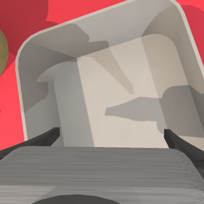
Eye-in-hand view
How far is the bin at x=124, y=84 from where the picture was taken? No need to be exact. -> Roughly 20 centimeters from the viewpoint.
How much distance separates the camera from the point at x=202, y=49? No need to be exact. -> It's about 19 centimeters away.
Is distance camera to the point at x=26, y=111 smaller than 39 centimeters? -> Yes.
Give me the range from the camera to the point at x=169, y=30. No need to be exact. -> I'd say 18 centimeters.
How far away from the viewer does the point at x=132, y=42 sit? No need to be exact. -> Around 21 centimeters.
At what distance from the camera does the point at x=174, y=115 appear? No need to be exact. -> About 18 centimeters.
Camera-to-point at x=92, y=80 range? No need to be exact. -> Close to 21 centimeters.
